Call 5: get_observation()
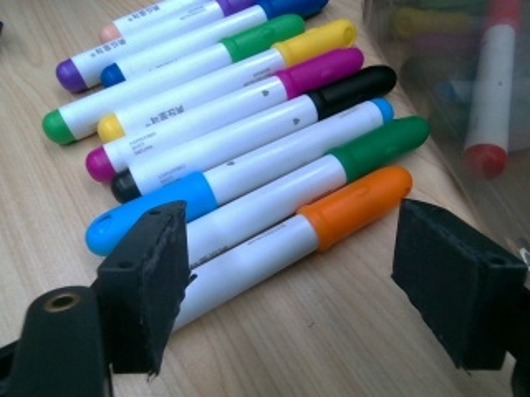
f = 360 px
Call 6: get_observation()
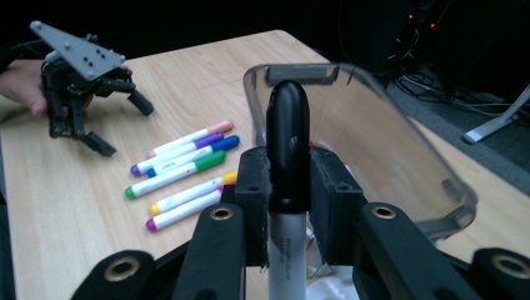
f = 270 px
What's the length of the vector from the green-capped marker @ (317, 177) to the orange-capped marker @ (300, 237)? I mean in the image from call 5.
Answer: 2.6 centimeters
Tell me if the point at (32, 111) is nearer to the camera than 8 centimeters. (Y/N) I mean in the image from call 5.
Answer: N
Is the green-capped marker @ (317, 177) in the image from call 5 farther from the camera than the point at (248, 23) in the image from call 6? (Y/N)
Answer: N
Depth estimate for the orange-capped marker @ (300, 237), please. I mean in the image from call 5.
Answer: 12.4 centimeters
